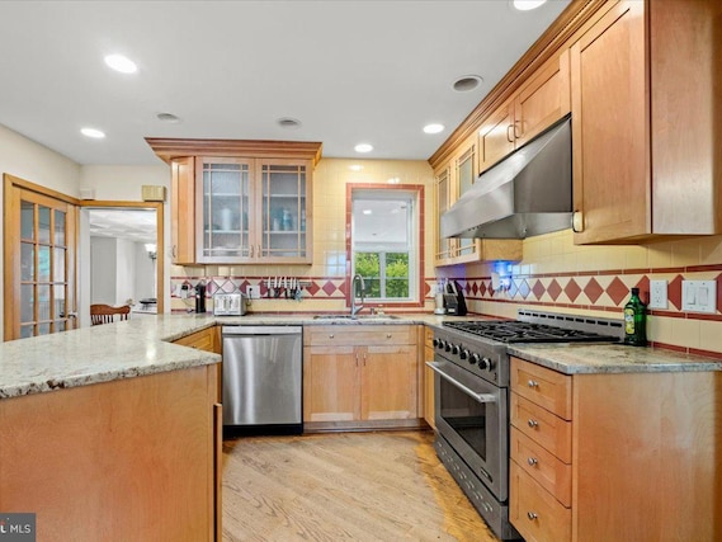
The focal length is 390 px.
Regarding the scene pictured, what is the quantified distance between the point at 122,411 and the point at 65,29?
185cm

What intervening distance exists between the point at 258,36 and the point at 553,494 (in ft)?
7.74

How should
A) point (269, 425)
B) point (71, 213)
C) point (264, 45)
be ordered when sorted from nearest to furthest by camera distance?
point (264, 45) → point (269, 425) → point (71, 213)

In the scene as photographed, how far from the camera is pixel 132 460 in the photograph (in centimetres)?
109

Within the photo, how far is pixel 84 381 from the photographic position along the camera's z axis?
3.35 ft

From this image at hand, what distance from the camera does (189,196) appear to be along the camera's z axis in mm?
3376

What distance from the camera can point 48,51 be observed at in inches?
78.4

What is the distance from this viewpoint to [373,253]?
3.94 metres

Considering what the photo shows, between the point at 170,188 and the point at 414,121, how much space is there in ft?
7.75

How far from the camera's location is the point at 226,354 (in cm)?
301

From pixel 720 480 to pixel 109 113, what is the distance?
378 centimetres

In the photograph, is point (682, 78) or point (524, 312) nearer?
point (682, 78)

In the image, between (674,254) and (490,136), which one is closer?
(674,254)

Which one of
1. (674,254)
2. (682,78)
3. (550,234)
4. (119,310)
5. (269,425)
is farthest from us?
(119,310)

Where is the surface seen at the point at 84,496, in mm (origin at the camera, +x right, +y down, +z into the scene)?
(-715, 584, 1003)

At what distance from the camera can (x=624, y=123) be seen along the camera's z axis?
148cm

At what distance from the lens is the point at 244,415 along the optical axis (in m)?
3.02

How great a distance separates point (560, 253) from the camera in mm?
2354

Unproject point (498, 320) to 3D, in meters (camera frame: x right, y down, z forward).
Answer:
(0.97, 0.35, 2.82)

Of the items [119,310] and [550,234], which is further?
[119,310]

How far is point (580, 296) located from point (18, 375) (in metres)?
2.41

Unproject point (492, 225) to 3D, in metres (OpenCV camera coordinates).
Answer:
(0.78, -0.27, 2.35)

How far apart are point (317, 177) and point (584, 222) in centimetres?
257
